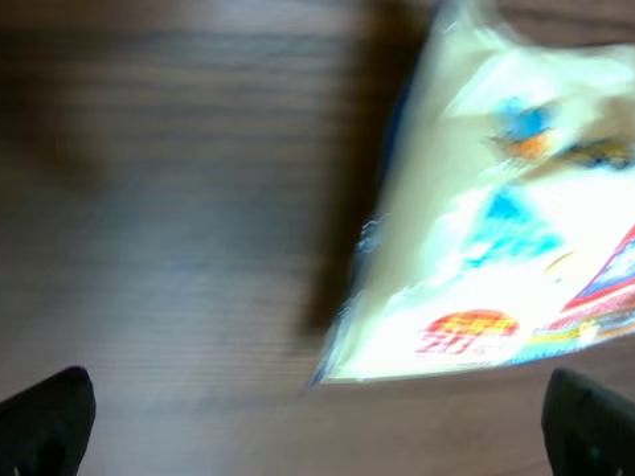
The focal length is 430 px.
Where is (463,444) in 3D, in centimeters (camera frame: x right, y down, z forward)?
(9.2, 13.1, 27.1)

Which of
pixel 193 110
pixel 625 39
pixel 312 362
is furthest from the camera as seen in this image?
pixel 312 362

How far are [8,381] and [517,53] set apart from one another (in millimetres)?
192

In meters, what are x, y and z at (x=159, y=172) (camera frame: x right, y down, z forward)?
(-0.044, -0.018, 0.119)

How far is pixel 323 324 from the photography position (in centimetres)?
17.3

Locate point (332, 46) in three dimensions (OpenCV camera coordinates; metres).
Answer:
(0.004, -0.051, 0.114)

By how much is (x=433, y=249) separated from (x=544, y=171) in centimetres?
3.8

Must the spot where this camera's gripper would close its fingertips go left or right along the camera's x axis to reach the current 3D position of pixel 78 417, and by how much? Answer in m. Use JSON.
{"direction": "left", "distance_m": 0.048}

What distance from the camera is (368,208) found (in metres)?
0.147

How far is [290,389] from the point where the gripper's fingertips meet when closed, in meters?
0.101

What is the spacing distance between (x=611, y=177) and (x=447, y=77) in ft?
0.187

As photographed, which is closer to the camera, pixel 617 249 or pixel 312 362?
pixel 617 249

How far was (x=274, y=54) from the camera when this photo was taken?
11.1 centimetres

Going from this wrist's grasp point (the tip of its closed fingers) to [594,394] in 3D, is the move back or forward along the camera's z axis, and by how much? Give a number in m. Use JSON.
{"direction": "back", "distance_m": 0.018}

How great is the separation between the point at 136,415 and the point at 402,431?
143 mm

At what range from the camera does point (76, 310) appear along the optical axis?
13.6 cm

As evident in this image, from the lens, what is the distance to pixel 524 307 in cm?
15.2

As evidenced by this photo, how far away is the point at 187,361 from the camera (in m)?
0.163

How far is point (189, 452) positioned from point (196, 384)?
0.048 meters

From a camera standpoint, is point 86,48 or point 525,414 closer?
point 86,48

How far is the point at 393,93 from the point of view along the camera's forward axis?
0.414 feet

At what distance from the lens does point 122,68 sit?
103 millimetres

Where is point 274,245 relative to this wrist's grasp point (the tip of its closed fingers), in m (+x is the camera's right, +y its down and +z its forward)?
(-0.012, -0.031, 0.049)

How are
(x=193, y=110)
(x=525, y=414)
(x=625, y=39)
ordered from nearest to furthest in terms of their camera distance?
(x=193, y=110), (x=625, y=39), (x=525, y=414)

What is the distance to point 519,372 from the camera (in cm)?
23.9

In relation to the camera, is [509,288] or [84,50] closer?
[84,50]

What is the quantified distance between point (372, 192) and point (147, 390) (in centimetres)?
11.5
